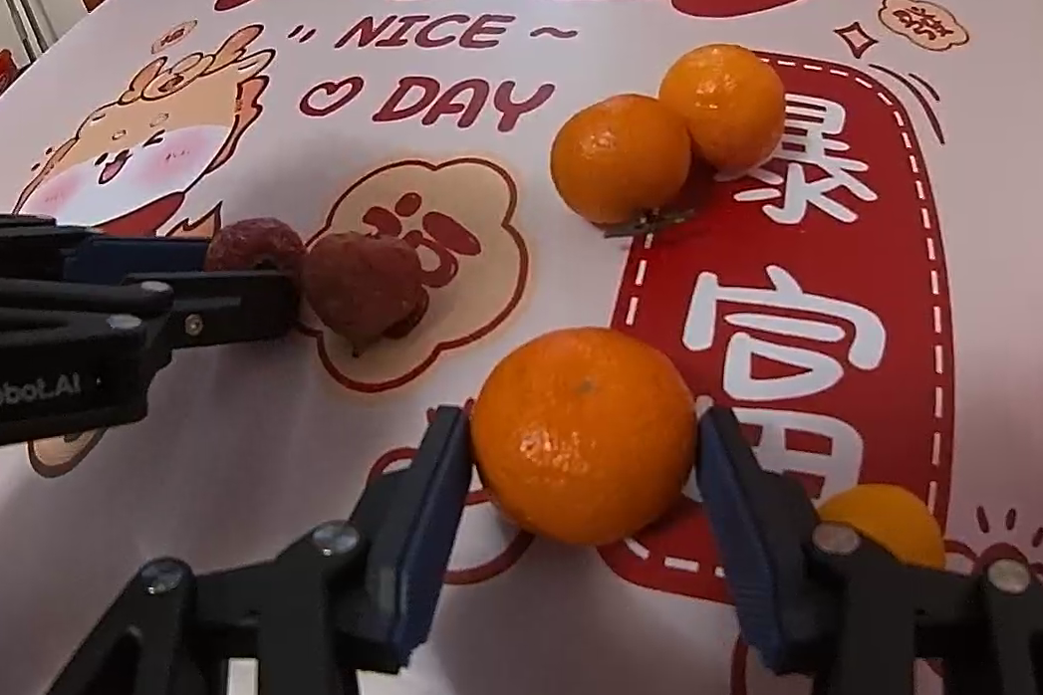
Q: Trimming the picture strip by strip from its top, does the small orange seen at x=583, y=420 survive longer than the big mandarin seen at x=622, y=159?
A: yes
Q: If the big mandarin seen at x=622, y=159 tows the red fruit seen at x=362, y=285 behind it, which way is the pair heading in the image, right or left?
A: right
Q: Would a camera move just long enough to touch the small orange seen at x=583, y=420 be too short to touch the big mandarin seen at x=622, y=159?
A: yes
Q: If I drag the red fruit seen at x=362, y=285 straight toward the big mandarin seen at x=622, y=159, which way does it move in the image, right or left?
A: right
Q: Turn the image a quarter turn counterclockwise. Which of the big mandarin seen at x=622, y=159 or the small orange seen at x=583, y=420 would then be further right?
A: the small orange
